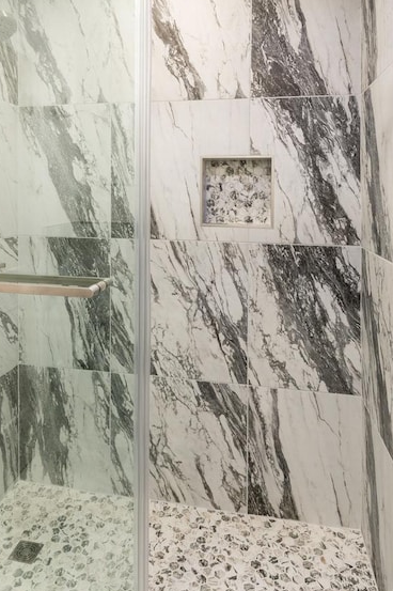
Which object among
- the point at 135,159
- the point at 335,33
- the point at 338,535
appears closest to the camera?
the point at 135,159

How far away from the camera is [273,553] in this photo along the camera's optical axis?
6.43 feet

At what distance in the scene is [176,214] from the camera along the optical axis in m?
2.01

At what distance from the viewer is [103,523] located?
136cm

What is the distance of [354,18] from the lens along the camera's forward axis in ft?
5.79

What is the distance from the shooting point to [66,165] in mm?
1195

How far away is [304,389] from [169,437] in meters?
0.61

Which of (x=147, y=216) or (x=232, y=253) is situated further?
(x=232, y=253)

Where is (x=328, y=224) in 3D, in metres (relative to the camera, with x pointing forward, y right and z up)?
(1.93, 0.51, 0.29)

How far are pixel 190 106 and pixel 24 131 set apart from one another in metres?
0.91

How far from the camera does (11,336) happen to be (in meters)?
1.34

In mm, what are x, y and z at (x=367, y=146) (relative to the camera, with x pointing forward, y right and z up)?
(1765, 627, 552)

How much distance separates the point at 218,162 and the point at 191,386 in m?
0.95

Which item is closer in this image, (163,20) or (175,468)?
(163,20)

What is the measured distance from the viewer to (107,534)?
1.36 meters

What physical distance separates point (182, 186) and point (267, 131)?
41 cm

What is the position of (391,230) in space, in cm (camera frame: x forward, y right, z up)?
(150, 59, 21)

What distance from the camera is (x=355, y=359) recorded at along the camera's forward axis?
79.5 inches

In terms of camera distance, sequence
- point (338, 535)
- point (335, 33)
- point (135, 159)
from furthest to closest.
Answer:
point (338, 535) > point (335, 33) > point (135, 159)

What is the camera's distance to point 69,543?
1.39m

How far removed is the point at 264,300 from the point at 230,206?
41 centimetres

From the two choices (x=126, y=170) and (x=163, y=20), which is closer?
(x=126, y=170)

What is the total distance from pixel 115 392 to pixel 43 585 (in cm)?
56
